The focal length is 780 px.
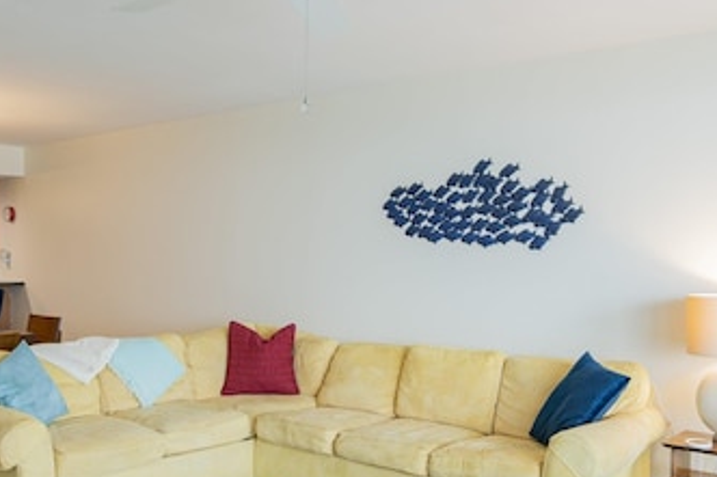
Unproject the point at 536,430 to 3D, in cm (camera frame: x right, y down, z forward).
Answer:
(88, 95, 379)

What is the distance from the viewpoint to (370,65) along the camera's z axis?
461cm

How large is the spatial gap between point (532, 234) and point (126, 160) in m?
3.89

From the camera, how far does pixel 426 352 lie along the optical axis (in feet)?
14.9

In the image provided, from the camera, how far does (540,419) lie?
3779mm

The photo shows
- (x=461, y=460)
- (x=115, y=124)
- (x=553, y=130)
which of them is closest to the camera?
(x=461, y=460)

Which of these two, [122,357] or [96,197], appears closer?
[122,357]

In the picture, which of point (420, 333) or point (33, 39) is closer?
point (33, 39)

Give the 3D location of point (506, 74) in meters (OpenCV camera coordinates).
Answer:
(0.85, -0.94, 4.51)

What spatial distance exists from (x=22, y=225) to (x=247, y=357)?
158 inches

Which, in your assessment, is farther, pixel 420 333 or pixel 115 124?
pixel 115 124

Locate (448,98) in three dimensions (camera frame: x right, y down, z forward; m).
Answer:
(0.54, -0.84, 4.74)

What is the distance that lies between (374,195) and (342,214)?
293mm

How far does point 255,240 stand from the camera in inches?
226

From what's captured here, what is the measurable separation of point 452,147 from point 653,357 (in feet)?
5.48

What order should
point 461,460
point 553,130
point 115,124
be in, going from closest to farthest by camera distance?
point 461,460 < point 553,130 < point 115,124

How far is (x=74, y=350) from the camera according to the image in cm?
454

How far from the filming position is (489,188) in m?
4.52

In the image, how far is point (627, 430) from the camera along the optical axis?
3.46 meters

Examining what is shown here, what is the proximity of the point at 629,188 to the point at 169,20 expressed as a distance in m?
2.45

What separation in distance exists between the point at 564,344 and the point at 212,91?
2.84m

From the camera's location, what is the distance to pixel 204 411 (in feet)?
14.5

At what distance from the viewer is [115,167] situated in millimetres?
6870
